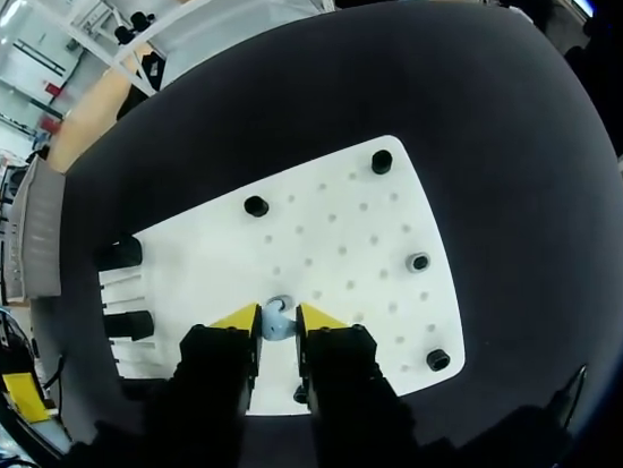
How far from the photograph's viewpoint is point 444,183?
0.442 ft

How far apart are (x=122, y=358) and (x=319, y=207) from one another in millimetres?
234

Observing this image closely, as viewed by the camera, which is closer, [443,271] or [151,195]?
[443,271]

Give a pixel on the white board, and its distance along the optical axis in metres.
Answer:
(335, 229), 0.140 metres

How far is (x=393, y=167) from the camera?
0.139 meters

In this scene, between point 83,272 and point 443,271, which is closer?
point 443,271

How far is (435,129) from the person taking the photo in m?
0.140

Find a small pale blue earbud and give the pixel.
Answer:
(276,320)

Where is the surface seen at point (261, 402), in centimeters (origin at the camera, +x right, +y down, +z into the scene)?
(-3.0, 11.6, 13.1)

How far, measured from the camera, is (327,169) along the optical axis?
0.146 m

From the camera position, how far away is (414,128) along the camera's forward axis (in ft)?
0.470

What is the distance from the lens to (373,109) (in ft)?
0.495

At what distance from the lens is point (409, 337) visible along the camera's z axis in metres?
0.122

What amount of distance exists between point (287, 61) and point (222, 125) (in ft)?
0.274

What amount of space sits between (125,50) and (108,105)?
1425 mm

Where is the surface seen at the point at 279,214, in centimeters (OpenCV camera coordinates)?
(-2.0, -1.2, 14.8)

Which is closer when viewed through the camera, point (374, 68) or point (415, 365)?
point (415, 365)

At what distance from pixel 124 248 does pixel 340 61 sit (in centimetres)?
23.0

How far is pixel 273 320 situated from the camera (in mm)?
107
